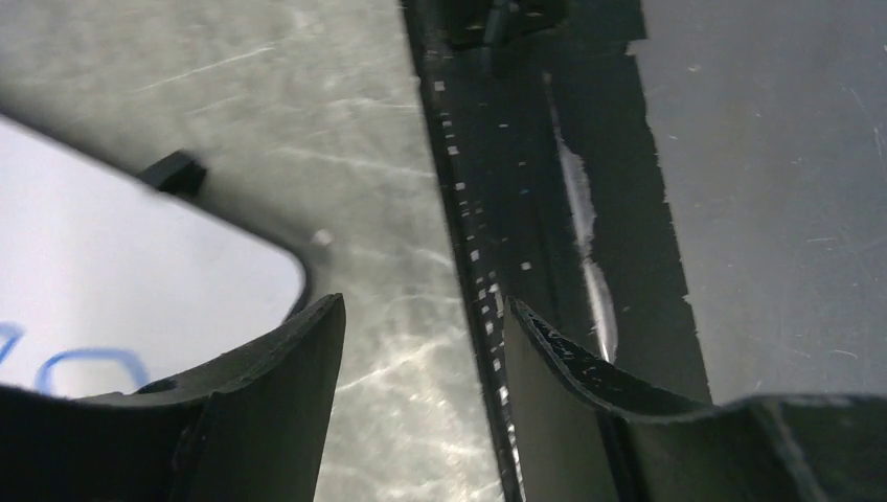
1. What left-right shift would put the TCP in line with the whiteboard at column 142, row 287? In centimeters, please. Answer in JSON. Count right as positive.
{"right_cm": -13.8}
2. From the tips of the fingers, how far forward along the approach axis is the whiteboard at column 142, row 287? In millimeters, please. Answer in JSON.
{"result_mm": 41}
